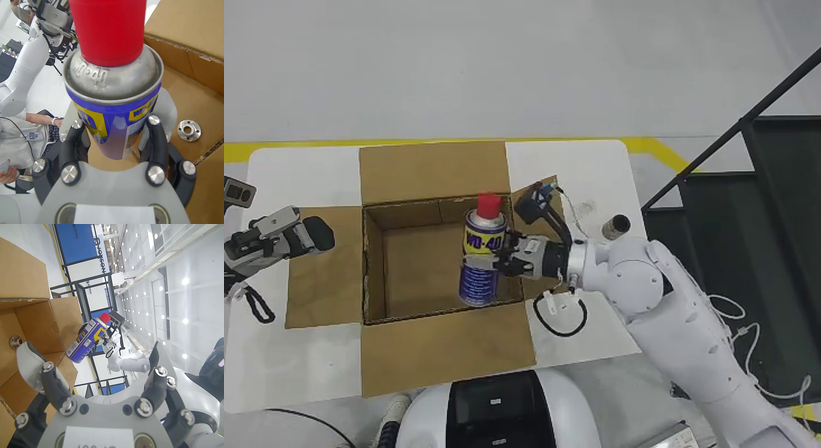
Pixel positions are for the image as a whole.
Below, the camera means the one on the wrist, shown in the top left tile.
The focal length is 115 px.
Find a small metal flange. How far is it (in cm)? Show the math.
Position in the image: (188, 130)
Edges: (177, 130), (201, 130)
Size in pixels = 201 - 177 = 24 px
Physical size ≈ 6.0 cm
Distance = focal length · physical size / size in pixels = 115 · 6.0 / 24 = 28.8 cm
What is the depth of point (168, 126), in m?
0.092
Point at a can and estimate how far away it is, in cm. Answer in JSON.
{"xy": [112, 92], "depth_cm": 6.1}
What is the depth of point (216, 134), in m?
0.267
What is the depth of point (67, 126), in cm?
9.6
